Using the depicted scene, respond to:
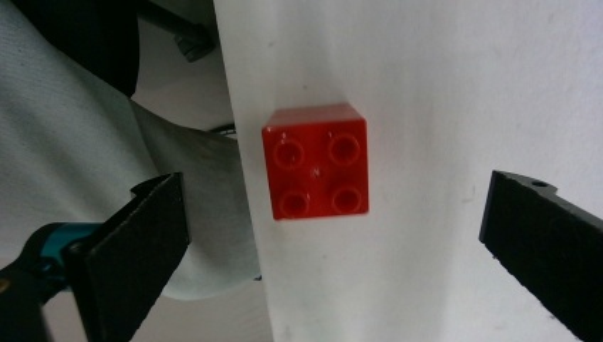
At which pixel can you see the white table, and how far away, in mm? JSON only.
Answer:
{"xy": [440, 86], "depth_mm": 125}

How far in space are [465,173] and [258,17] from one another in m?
0.109

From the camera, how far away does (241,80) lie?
0.407ft

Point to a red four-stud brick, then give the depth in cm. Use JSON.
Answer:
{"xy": [316, 161], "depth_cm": 9.4}

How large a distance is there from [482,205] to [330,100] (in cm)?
8.7

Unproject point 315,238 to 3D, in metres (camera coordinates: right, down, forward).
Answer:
(0.007, 0.032, 0.147)

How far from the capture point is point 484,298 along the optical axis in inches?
6.30

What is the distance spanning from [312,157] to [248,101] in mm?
48

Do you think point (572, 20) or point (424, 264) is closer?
point (572, 20)

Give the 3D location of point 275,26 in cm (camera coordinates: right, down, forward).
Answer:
(-1.0, -5.5, 11.7)

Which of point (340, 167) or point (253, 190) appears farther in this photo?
point (253, 190)

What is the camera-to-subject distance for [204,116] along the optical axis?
852mm

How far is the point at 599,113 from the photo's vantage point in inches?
5.11

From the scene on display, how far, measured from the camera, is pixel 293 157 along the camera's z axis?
3.66 inches

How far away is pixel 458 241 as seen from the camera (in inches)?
5.84

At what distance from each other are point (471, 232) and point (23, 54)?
0.296m

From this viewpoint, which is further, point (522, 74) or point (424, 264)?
point (424, 264)

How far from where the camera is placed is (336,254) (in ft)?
0.490

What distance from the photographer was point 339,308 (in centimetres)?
16.0
